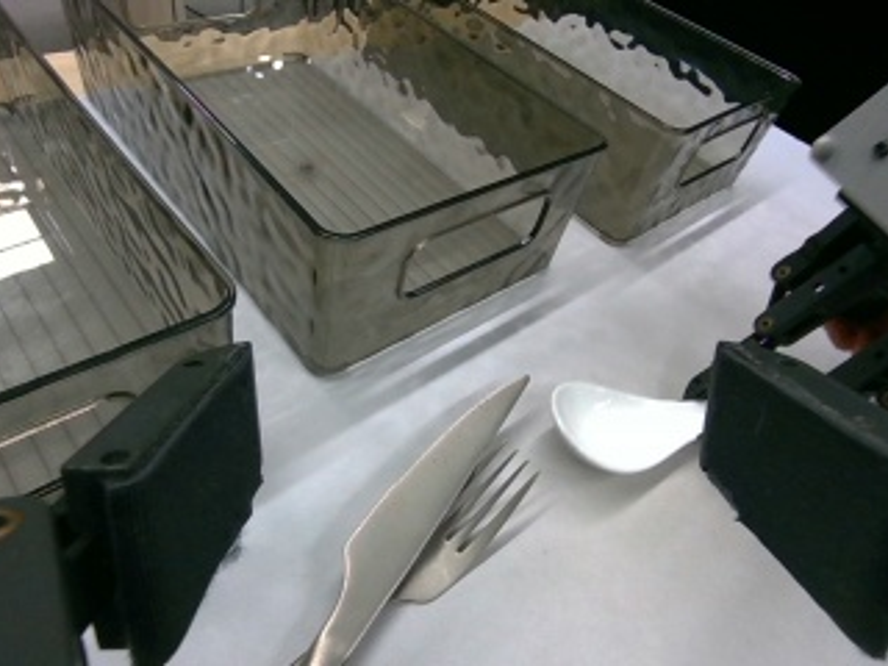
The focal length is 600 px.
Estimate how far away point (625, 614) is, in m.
0.208
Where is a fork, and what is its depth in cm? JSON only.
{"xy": [450, 559], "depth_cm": 20.9}
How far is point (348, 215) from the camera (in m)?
0.321
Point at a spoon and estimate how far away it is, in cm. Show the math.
Location: (625, 428)
Opposite edges: (557, 420), (688, 442)
Span in pixels = √((688 − 557)² + (442 − 420)²) = 133 px
Actual span ≈ 5.6 cm
Distance = focal length × actual span ÷ span in pixels = 600 × 5.6 ÷ 133 = 25.3 cm
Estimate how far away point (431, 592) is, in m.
0.201
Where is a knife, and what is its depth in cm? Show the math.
Location: (389, 539)
Opposite edges: (381, 500), (432, 534)
Span in pixels = √((432 − 381)² + (534 − 500)²) = 61 px
Actual span ≈ 2.0 cm
Distance = focal length × actual span ÷ span in pixels = 600 × 2.0 ÷ 61 = 19.7 cm
